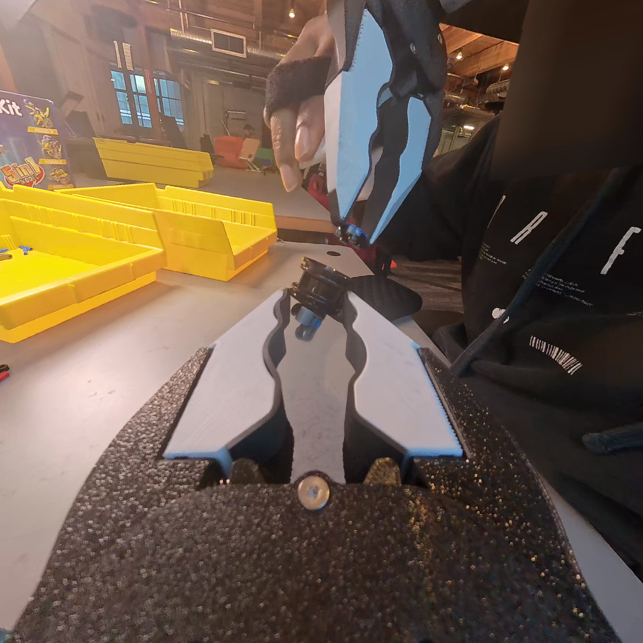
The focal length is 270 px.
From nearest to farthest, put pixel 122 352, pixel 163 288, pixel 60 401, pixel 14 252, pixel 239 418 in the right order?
pixel 239 418, pixel 60 401, pixel 122 352, pixel 163 288, pixel 14 252

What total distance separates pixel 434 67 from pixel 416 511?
227 millimetres

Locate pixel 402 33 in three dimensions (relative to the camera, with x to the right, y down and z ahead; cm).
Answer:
(4.3, -15.3, 14.4)

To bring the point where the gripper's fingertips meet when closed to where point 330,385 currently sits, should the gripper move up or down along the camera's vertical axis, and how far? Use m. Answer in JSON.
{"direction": "down", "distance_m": 0.081}

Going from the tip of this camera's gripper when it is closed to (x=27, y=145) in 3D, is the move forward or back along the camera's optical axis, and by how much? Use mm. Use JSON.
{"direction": "forward", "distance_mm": 306}

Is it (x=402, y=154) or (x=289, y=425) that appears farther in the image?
(x=289, y=425)

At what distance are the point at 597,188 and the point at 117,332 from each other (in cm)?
47.0

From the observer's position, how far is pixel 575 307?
8.24 inches

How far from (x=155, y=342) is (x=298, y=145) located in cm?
25.9

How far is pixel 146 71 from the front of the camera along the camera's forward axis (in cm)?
453.6

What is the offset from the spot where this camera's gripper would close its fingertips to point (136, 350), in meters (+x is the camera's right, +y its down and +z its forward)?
(-0.195, 0.045, 0.133)

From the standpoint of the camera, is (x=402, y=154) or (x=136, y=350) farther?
(x=136, y=350)

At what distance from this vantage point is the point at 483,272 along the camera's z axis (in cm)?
29.9

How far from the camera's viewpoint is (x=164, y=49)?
15.115 ft

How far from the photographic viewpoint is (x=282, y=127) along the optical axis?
0.516 ft

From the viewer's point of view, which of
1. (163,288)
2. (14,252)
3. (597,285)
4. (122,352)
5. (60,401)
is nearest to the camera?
(597,285)

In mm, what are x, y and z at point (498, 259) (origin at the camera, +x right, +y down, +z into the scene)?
(184, -65, 280)

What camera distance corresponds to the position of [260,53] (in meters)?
4.92

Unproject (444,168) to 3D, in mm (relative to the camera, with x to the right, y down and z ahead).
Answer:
(158, -197, 347)

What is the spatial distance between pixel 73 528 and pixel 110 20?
6.84 metres

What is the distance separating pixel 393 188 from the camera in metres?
0.14

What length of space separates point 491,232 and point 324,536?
0.34 metres

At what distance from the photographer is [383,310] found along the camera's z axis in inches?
15.78

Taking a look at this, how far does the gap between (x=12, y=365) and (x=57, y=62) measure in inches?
147.76

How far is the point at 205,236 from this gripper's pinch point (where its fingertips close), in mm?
333

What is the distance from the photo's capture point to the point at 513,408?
0.734 feet

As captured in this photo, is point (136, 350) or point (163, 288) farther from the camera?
point (163, 288)
